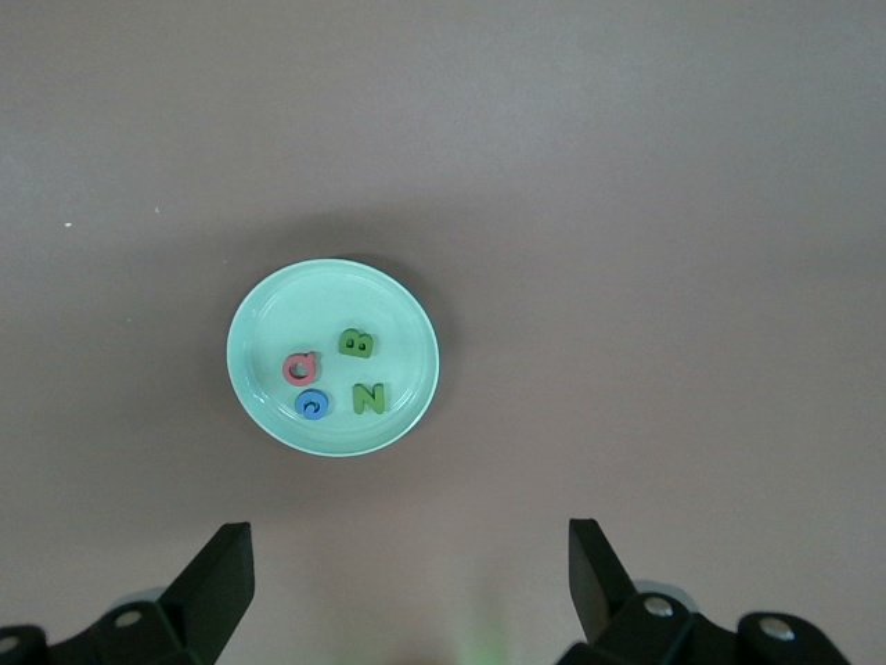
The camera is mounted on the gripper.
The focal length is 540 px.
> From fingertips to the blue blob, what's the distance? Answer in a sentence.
The gap between the jaw tips and the blue blob is about 38.8 centimetres.
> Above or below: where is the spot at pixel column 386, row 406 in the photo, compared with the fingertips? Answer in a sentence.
The spot at pixel column 386, row 406 appears above the fingertips in the photo.
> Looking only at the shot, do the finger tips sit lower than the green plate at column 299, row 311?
Yes.
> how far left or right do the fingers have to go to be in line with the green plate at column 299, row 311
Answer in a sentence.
The arm's lateral step to align the jaws with the green plate is 12.4 centimetres left.
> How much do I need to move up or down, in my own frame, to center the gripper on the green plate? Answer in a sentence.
In the eye-in-hand camera, the up/down gap between the gripper's aim and the green plate is 4.2 centimetres up.
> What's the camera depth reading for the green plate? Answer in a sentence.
The green plate lies at roughly 50.7 centimetres from the camera.
